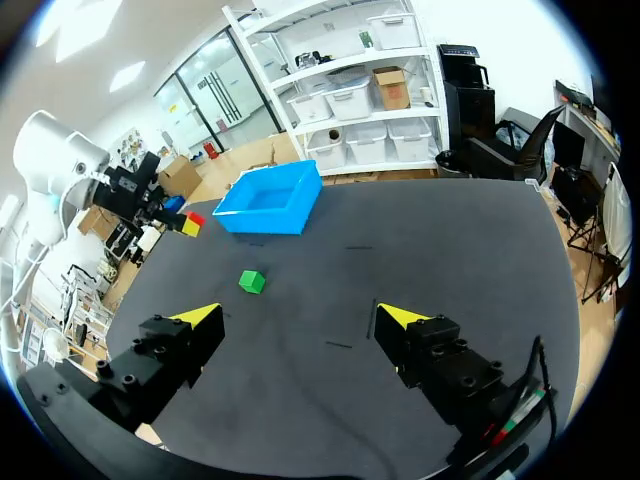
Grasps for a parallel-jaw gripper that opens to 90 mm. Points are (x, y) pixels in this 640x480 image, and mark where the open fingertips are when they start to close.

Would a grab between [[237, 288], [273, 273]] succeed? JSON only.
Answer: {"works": true}

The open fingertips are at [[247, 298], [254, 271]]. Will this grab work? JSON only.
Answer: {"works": true}

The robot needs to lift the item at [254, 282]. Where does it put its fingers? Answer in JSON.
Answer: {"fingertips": [[246, 298], [261, 270]]}

